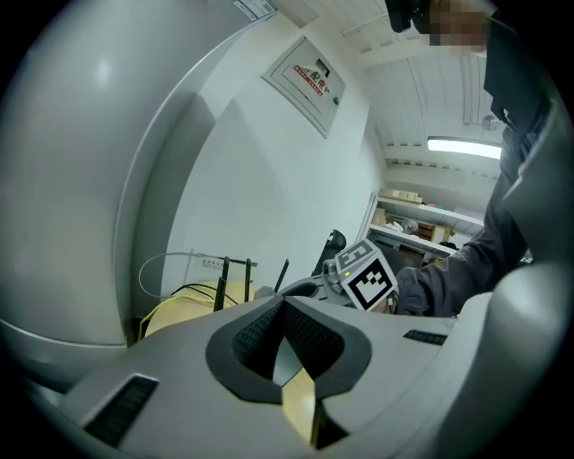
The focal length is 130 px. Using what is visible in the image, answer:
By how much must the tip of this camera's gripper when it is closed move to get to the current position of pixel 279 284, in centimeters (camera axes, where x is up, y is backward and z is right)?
(-11.7, -28.2, -2.7)

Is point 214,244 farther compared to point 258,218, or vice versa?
point 258,218

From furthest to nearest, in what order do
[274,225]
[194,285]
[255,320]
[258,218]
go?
[274,225] > [258,218] > [194,285] > [255,320]

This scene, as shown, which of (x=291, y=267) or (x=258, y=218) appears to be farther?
(x=291, y=267)

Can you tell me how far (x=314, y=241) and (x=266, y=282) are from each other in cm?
41.5

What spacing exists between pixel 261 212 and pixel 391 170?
3.121 m

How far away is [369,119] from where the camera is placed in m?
1.483

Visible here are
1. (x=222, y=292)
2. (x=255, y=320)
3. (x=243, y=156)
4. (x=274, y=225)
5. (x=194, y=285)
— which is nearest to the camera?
(x=255, y=320)

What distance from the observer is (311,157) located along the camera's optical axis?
0.705 m

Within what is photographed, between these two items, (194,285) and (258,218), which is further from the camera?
(258,218)

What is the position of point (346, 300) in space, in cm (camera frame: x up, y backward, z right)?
(-9.9, -16.2, 8.3)

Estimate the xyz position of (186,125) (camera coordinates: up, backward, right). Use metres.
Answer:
(0.458, -0.434, -0.438)

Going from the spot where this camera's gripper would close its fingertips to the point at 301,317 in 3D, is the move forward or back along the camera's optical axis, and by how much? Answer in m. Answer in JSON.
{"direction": "back", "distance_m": 0.033}

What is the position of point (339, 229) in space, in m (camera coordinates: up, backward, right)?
(-0.016, -1.555, 0.647)

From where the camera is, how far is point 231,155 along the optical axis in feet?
1.538

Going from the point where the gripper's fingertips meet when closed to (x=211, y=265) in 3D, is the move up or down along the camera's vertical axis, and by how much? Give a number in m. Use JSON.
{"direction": "down", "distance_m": 0.105}

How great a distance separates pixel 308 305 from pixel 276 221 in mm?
607

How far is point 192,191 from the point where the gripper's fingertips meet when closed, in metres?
0.501

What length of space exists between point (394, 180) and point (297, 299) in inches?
128.09

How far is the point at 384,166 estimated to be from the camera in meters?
2.136

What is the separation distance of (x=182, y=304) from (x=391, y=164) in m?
3.652

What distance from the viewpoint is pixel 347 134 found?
2.777 feet

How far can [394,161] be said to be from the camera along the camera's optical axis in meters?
2.254

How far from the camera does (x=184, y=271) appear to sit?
46.5 centimetres

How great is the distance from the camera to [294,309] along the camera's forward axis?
8.4cm

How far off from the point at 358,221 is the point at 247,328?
2.105 m

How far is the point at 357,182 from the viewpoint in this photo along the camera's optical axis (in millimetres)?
1572
